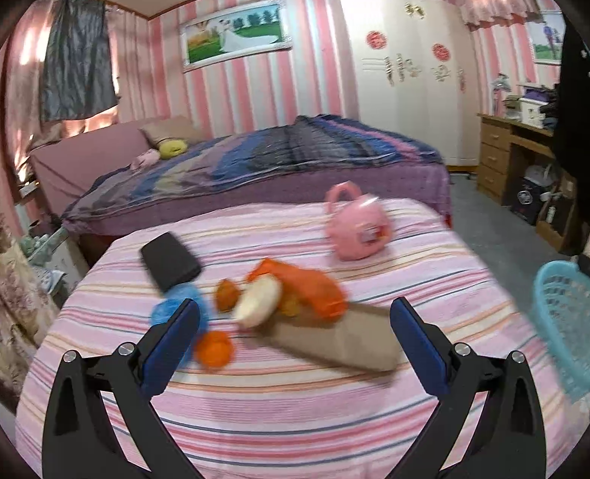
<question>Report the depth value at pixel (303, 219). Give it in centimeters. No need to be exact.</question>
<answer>Measured from the camera, pixel (303, 219) is 41 centimeters away.</answer>
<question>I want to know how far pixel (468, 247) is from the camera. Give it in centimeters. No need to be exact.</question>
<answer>From the viewpoint of this photo, pixel (468, 247) is 104 centimeters away.</answer>
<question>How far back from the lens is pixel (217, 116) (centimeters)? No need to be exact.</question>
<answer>From the viewpoint of this photo, pixel (217, 116) is 244 centimeters away.</answer>
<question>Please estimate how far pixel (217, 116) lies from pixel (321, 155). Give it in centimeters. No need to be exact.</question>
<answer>In the real scene, pixel (217, 116) and pixel (321, 155) are separated by 222 centimeters, point to point.</answer>
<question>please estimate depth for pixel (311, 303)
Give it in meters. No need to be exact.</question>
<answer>Pixel (311, 303) is at a depth of 0.23 meters.</answer>
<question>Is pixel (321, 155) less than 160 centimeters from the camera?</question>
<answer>Yes.</answer>
